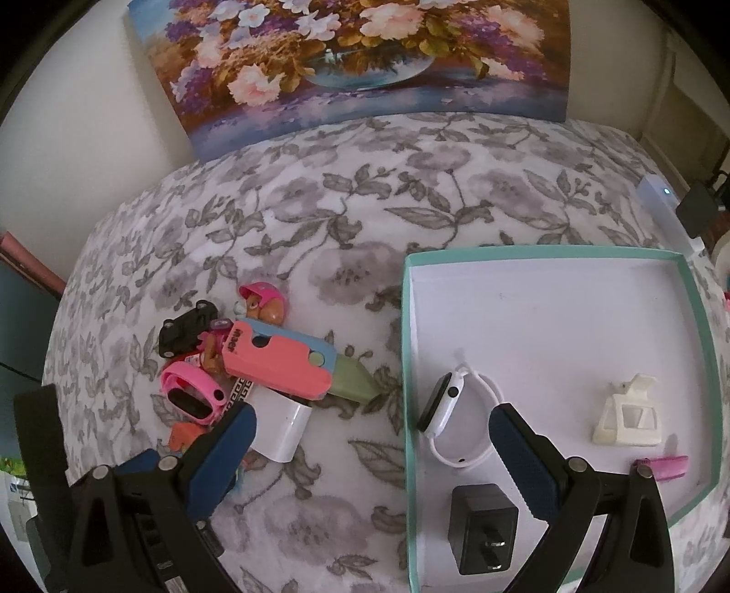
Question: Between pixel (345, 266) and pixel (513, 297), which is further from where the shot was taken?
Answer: In this photo, of pixel (513, 297) and pixel (345, 266), the more distant one is pixel (345, 266).

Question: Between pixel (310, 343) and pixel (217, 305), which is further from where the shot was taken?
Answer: In this photo, of pixel (217, 305) and pixel (310, 343), the more distant one is pixel (217, 305).

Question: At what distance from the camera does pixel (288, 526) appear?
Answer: The depth of pixel (288, 526) is 0.155 meters.

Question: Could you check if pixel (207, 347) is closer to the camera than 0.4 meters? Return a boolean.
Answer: True

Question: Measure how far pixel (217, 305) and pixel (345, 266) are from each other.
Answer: In the real scene, pixel (217, 305) and pixel (345, 266) are separated by 0.128 meters, point to point.

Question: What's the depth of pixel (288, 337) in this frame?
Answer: The camera sees pixel (288, 337) at a depth of 0.173 meters.

